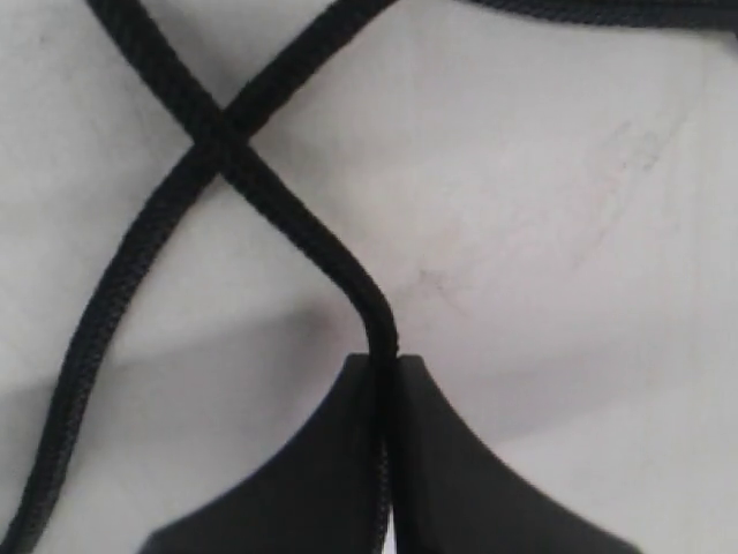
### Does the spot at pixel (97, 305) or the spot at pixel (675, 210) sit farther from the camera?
spot at pixel (675, 210)

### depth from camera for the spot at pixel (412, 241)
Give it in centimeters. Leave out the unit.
12.6

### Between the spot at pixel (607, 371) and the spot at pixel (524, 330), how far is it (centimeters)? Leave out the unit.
3.3

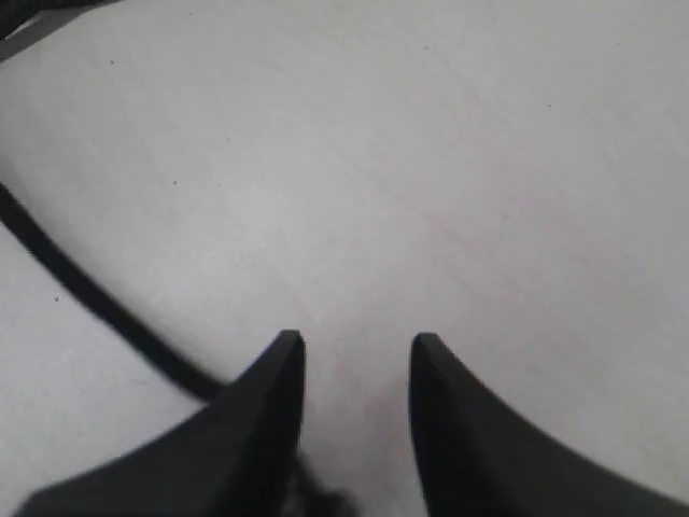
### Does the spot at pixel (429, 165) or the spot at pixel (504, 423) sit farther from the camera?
spot at pixel (429, 165)

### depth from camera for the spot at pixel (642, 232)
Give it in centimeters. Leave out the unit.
18.8

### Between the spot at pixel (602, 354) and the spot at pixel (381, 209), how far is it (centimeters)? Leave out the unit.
8.6

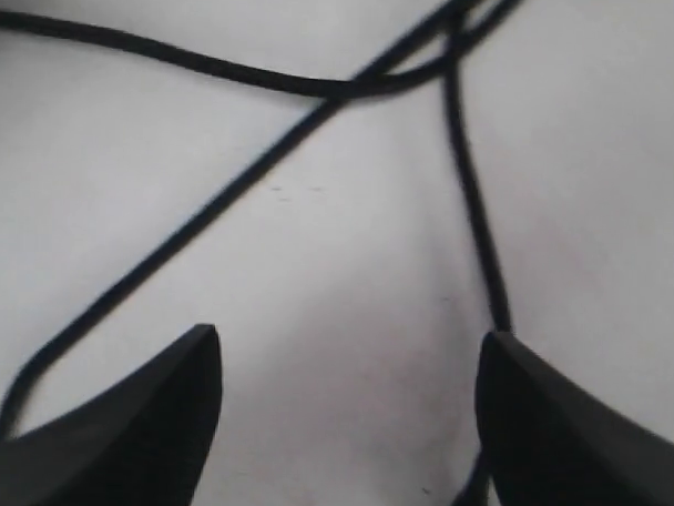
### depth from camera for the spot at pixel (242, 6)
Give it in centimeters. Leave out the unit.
20.8

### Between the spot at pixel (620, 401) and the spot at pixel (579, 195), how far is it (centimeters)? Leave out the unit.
8.1

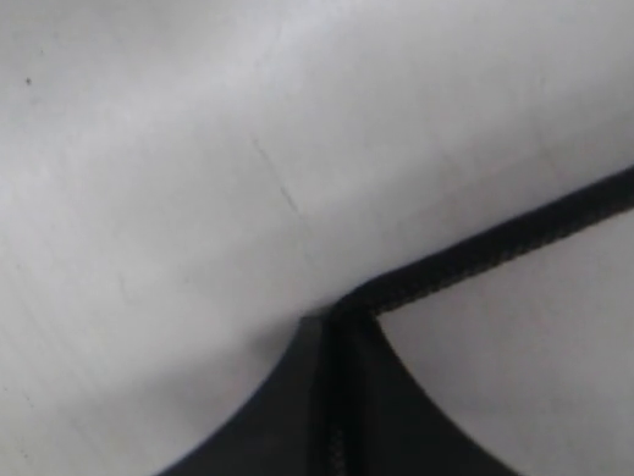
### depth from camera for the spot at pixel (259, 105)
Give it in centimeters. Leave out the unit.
10.8

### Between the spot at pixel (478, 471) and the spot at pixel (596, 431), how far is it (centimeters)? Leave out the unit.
6.2

